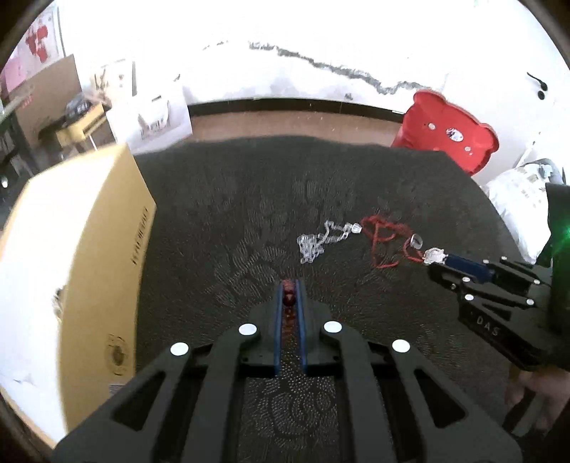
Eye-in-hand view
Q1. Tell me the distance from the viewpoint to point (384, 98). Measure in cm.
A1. 131.0 cm

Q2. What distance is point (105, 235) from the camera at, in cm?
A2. 14.4 cm

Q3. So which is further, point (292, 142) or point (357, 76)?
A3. point (357, 76)

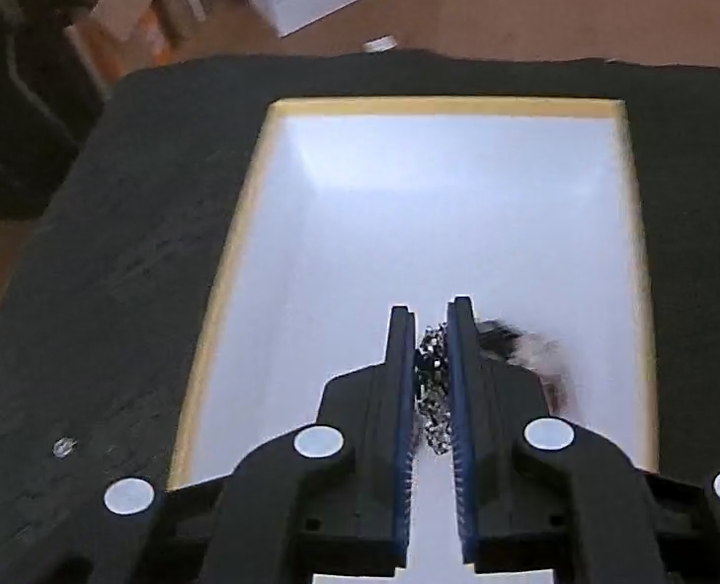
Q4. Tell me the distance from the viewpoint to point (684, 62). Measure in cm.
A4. 107.2 cm

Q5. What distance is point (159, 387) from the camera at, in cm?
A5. 45.1 cm

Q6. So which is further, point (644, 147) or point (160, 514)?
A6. point (644, 147)

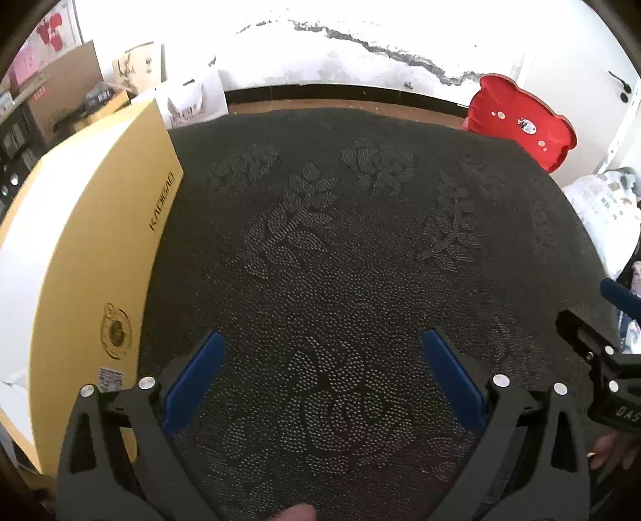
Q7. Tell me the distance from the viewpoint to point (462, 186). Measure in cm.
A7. 26.0 cm

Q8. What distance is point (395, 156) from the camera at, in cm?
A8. 27.8 cm

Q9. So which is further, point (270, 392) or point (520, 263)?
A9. point (520, 263)

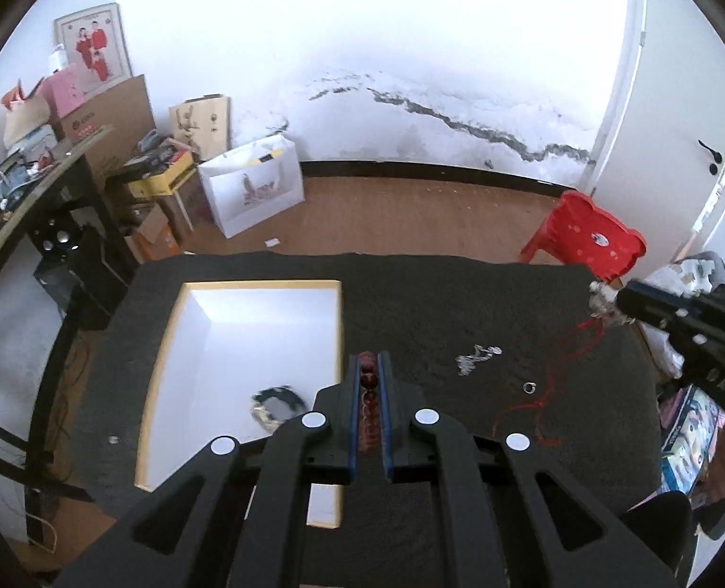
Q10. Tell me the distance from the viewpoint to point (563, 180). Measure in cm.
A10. 151.5 cm

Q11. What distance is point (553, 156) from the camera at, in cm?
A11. 140.0 cm

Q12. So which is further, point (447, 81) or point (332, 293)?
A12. point (447, 81)

